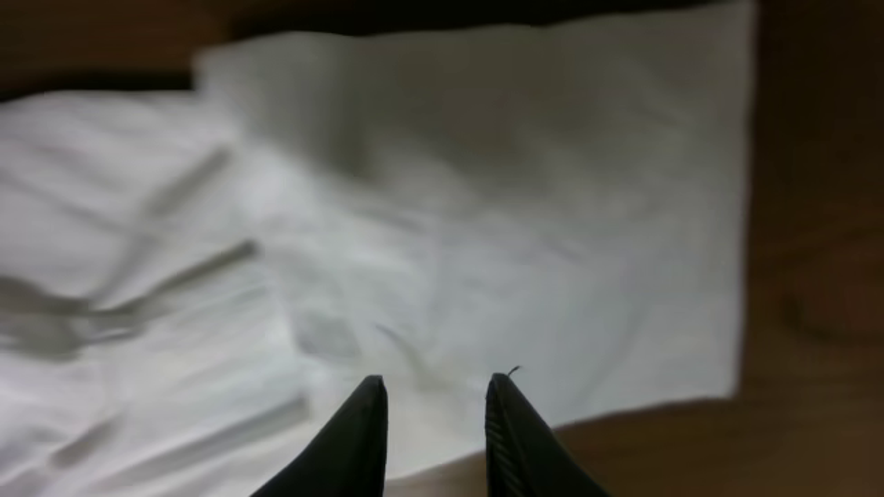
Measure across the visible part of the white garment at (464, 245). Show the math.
True span ~ 21.4 cm
Endpoints: (263, 260), (741, 225)
Span in pixels = sqrt((741 - 263)**2 + (260 - 225)**2) = 479 px
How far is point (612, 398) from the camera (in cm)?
22.3
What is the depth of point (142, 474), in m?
0.195
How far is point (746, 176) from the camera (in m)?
0.202
